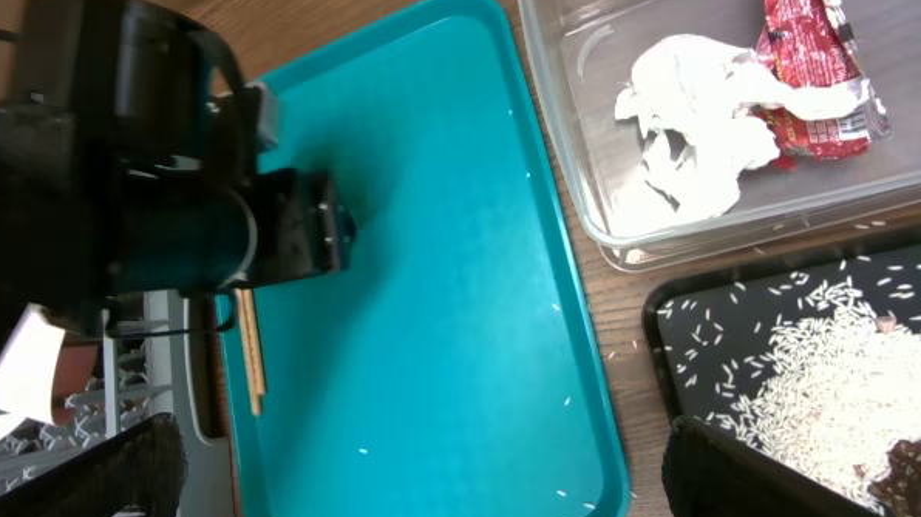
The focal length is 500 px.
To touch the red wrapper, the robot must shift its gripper twenty-one centimetres right, six centimetres up and twenty-three centimetres forward.
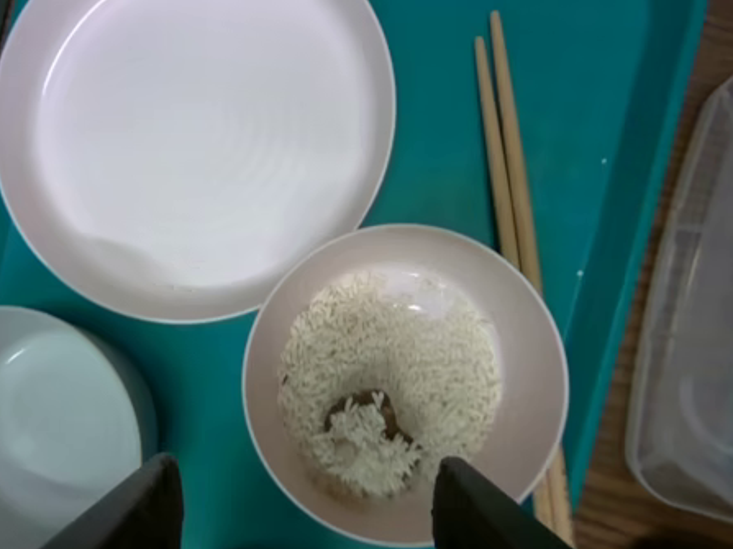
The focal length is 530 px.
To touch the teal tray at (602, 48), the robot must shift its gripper thirteen centimetres right, seven centimetres up and nineteen centimetres forward.
